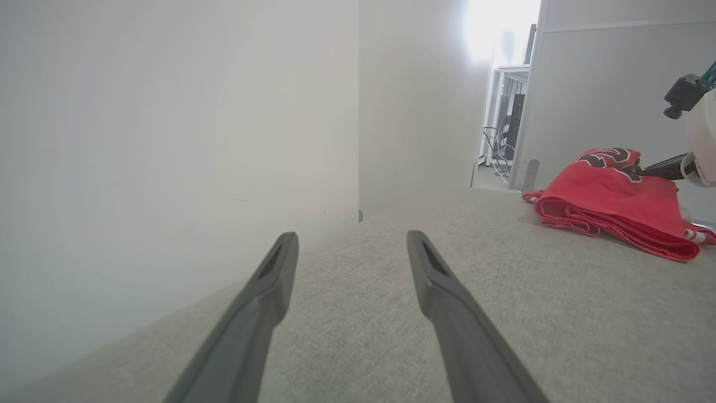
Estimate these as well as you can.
What distance separates the spot at pixel x=154, y=158 from the camera?
A: 37.9 centimeters
B: 26.7 centimeters
B
So how far is the spot at pixel x=301, y=333 from the spot at pixel x=154, y=158?
A: 22.9 centimeters
B: 11.5 centimeters
C: 16.2 centimeters
D: 8.1 centimeters
A
How far is the spot at pixel x=76, y=310 located from the spot at pixel x=326, y=335?
A: 25.3 centimeters
B: 39.0 centimeters
A
